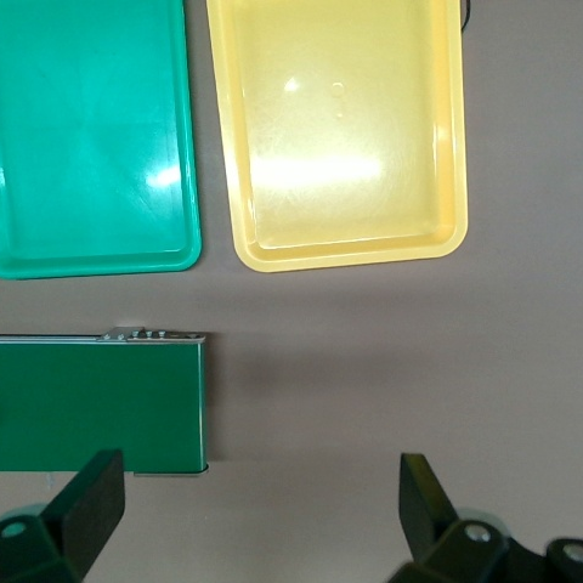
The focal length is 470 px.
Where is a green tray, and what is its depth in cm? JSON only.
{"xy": [71, 85], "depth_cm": 52.7}
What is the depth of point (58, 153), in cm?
53.9
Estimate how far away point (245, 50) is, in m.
0.521
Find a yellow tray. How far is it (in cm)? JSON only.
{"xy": [340, 100], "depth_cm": 53.1}
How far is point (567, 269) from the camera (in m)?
0.562
